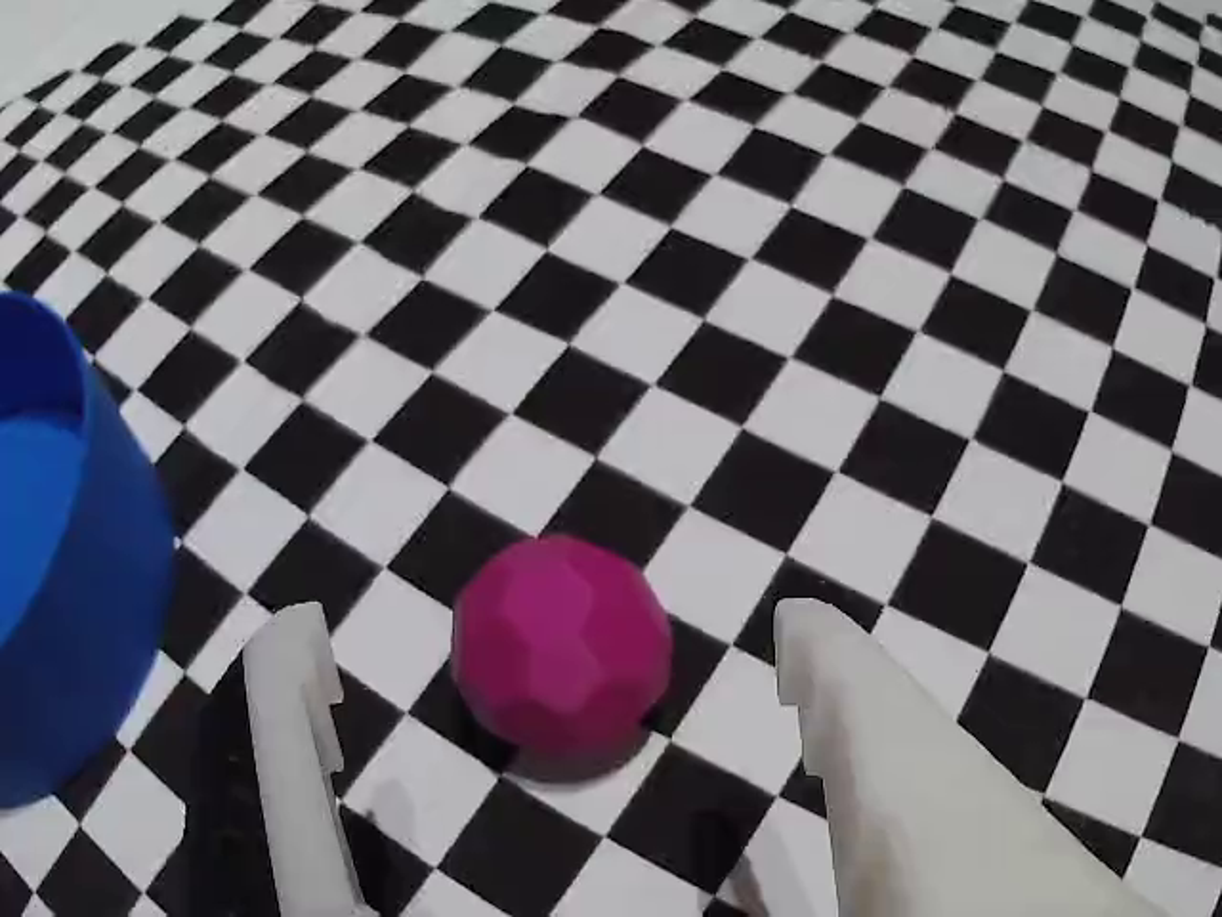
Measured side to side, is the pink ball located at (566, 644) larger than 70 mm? No
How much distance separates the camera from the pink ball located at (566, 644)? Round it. ~14 cm
